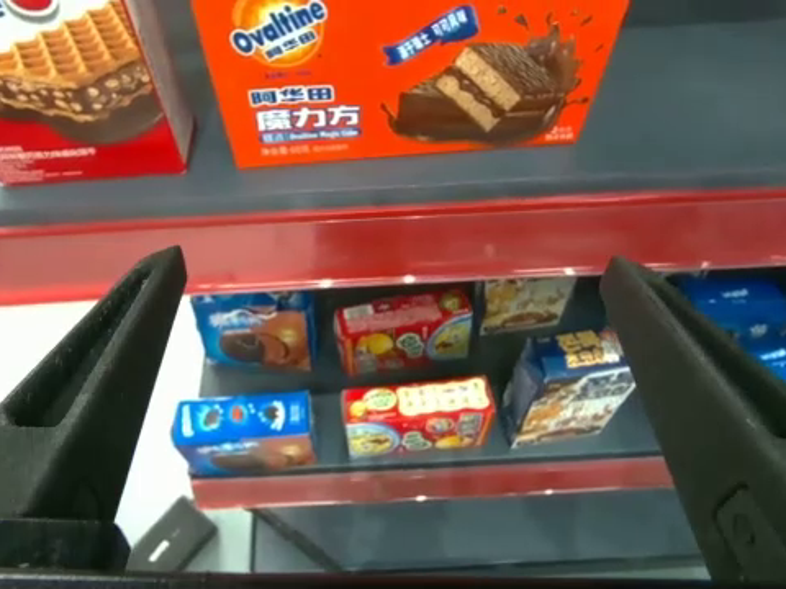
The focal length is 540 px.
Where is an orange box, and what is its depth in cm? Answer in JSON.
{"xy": [410, 74], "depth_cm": 21.8}
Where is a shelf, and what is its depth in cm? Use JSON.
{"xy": [744, 156], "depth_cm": 24.9}
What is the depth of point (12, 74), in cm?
20.3
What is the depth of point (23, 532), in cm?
6.6
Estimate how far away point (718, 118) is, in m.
0.27
